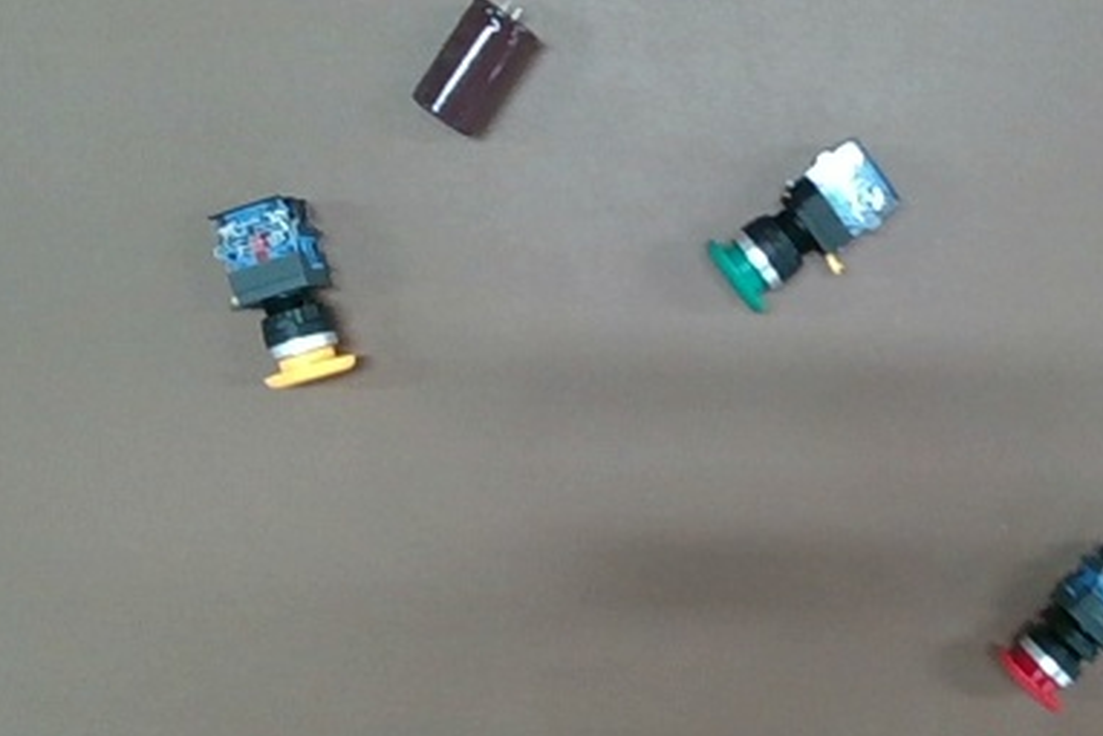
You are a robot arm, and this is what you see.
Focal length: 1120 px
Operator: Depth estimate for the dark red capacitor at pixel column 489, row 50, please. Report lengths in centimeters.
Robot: roughly 45.7 cm
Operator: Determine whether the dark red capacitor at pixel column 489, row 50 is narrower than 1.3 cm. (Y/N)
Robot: N
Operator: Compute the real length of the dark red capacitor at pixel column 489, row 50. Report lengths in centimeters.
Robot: roughly 5.4 cm
